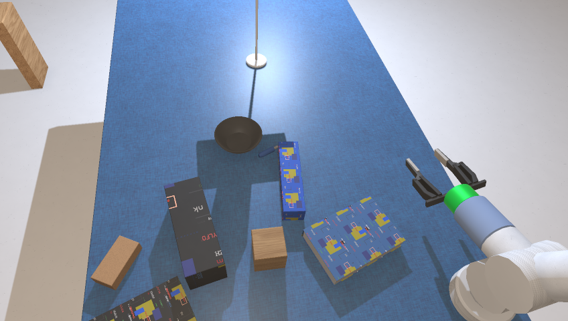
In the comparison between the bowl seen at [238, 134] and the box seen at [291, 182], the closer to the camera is the box.
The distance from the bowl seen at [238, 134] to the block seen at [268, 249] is 33.7 centimetres.
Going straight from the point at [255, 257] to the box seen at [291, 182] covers 19.3 centimetres.
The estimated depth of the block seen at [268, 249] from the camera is 66.4 centimetres.
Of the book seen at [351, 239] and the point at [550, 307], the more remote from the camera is the point at [550, 307].
